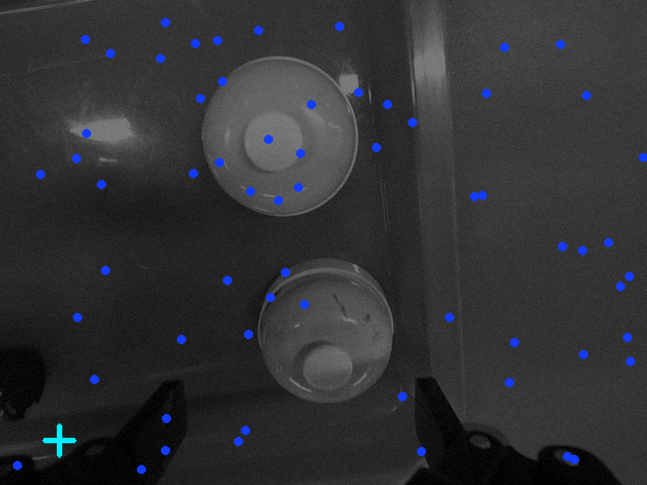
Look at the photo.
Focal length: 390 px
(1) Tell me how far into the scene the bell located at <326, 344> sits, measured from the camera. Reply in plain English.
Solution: The bell located at <326, 344> sits 0.154 m from the camera.
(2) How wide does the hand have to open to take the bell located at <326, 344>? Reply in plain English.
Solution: The bell located at <326, 344> is roughly 0.058 m across.
